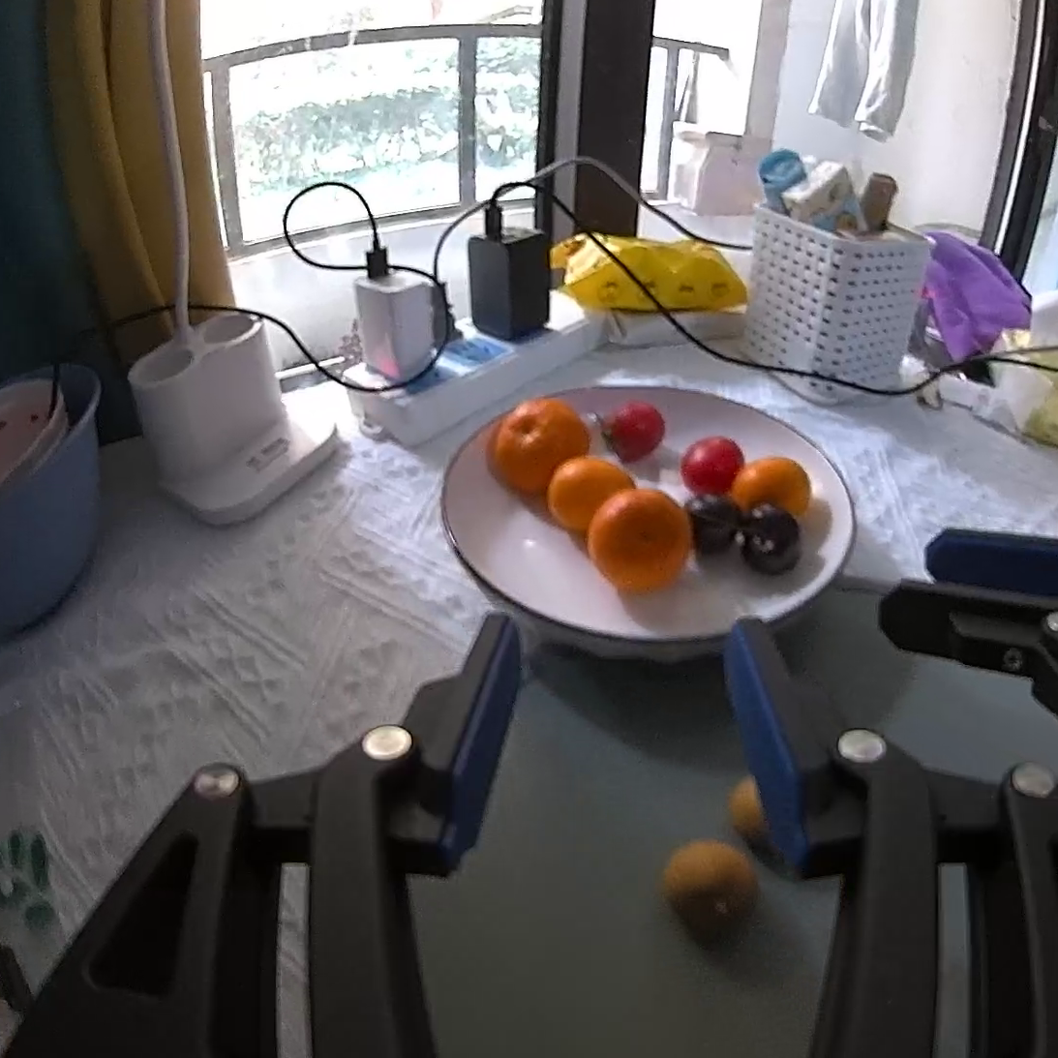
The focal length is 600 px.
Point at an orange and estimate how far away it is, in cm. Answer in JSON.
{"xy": [641, 530], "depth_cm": 21.5}
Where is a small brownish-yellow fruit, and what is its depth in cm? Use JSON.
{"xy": [710, 880], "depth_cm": 13.1}
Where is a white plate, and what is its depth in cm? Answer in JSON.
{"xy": [533, 565], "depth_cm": 24.3}
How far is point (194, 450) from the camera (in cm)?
25.7
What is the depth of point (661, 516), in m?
0.218
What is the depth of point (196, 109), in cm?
20.6
